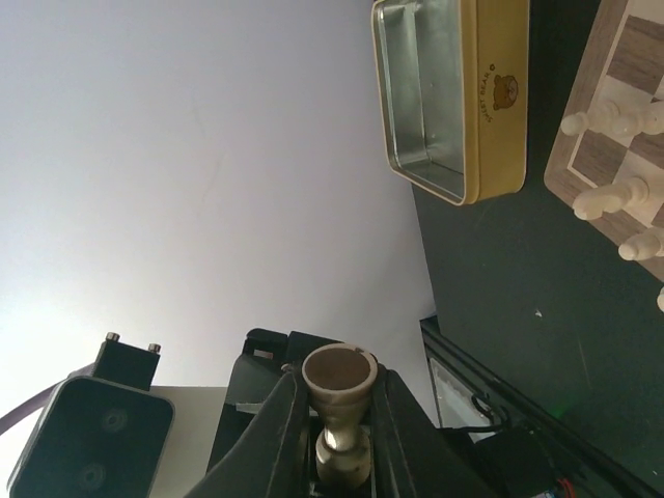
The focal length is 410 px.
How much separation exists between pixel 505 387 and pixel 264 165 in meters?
0.455

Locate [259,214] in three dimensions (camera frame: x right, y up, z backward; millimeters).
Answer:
(-107, 57, -642)

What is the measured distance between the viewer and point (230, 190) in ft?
2.065

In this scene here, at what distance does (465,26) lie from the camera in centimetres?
28.5

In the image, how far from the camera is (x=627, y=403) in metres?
0.301

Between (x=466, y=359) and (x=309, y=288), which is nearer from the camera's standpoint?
(x=466, y=359)

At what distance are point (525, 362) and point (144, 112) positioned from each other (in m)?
0.599

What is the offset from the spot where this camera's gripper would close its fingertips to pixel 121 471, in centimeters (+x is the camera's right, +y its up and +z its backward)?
(-7.6, -4.6, -4.7)

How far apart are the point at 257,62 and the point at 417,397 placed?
0.631 metres

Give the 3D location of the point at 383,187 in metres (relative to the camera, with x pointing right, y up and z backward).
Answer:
(0.092, 0.104, -0.671)

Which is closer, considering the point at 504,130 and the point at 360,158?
the point at 504,130

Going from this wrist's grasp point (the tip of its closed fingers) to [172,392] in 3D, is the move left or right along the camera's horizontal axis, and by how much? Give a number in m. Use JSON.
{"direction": "left", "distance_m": 0.068}

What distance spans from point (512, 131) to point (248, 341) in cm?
27.0

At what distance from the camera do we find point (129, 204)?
0.605 m

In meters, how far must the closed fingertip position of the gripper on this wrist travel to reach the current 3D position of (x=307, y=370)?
0.012

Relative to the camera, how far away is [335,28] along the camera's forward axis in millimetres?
626

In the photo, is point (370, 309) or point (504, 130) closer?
point (504, 130)

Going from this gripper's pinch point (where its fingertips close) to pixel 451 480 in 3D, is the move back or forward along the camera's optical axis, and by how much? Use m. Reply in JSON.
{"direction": "back", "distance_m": 0.045}

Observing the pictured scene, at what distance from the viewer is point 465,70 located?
29.7cm

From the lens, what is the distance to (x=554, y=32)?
0.913ft

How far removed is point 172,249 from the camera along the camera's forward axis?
62.5 centimetres

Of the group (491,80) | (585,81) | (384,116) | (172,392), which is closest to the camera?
(172,392)

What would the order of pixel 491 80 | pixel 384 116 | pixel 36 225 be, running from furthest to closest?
pixel 36 225 > pixel 384 116 > pixel 491 80

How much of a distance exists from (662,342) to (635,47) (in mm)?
182

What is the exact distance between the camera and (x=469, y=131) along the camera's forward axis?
0.318 meters

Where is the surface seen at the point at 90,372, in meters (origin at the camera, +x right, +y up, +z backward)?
(-0.088, -0.046, -0.150)

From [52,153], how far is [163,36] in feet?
0.761
